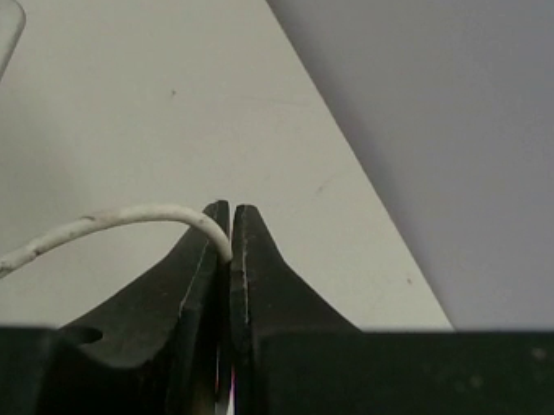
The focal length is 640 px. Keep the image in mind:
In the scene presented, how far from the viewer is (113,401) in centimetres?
4.7

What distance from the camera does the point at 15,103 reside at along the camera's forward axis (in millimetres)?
496

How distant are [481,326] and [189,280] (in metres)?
0.62

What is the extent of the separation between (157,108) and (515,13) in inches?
12.47

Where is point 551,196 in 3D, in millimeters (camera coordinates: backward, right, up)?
(-559, 237, 10)

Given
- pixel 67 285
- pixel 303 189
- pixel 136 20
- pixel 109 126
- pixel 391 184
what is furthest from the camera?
pixel 391 184

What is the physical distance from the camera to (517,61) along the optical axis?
532 mm

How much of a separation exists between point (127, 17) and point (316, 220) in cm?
26.5

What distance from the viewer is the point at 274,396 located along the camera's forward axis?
0.107 feet

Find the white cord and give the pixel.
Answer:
[64, 240]

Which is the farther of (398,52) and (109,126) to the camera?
(398,52)

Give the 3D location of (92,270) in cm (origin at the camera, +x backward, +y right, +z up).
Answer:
(-49.0, -14.2, -4.8)

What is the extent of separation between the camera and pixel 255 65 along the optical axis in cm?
64.7

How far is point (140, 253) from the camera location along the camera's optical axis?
517mm

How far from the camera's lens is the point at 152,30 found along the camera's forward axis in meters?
0.59

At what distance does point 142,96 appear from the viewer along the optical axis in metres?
0.56

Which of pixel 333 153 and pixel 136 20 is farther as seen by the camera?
pixel 333 153

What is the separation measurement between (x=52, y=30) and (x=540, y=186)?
445 mm
